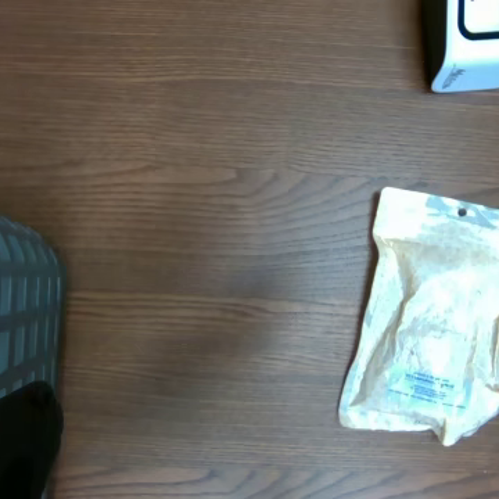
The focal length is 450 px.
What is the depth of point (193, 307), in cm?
42.4
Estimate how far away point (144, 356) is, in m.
0.420
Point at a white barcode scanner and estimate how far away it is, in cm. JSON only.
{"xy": [484, 33], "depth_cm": 38.5}
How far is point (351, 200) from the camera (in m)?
0.438
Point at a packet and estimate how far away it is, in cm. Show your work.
Location: (459, 248)
Edge pixels: (420, 430), (465, 203)
Span in pixels = sqrt((465 - 420)^2 + (430 - 203)^2) = 231 px
True span: about 21.7 cm
Distance = focal length * true span / span in pixels = 450 * 21.7 / 231 = 42.3 cm
